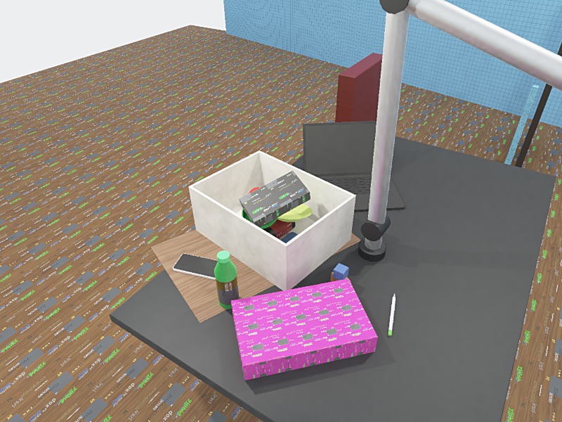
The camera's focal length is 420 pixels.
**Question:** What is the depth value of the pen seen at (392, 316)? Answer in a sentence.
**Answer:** It's 1.063m away.

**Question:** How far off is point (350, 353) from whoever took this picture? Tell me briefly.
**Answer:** Looks like 0.969m.

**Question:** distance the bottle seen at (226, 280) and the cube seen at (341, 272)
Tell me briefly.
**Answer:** About 0.305m.

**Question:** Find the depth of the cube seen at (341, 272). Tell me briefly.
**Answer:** Around 1.109m.

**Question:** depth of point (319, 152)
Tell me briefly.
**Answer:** Roughly 1.569m.

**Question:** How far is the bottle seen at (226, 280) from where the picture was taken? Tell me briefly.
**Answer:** Maybe 1.034m.

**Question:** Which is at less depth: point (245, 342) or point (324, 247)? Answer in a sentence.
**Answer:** Point (245, 342) is closer to the camera.

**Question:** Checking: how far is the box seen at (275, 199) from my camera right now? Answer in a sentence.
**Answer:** It's roughly 1.186m from the lens.

